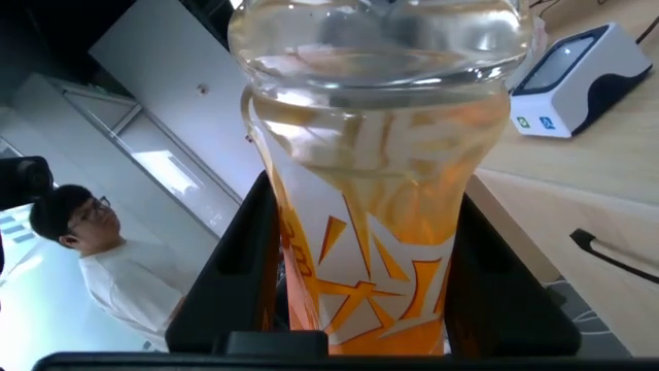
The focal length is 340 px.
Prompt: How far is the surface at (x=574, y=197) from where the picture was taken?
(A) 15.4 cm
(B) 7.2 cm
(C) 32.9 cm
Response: (C)

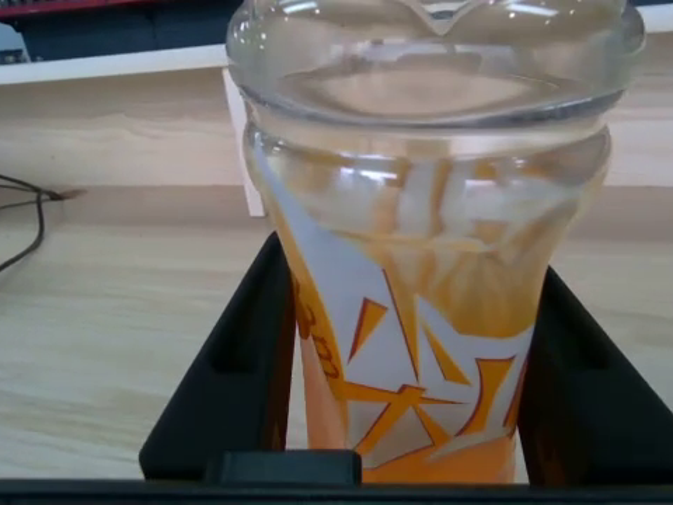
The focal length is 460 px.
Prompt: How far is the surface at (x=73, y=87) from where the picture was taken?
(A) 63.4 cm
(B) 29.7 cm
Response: (A)

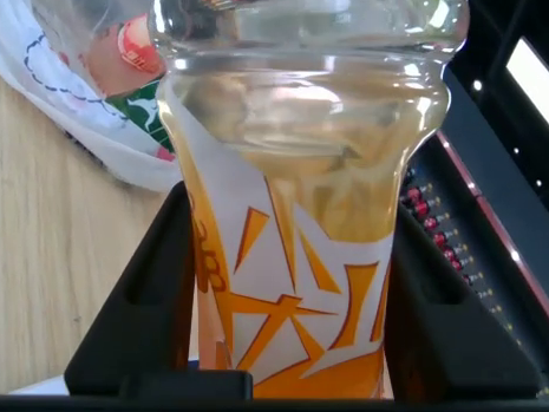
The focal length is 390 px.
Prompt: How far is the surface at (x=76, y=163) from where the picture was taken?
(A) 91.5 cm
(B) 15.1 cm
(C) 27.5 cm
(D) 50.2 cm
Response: (C)

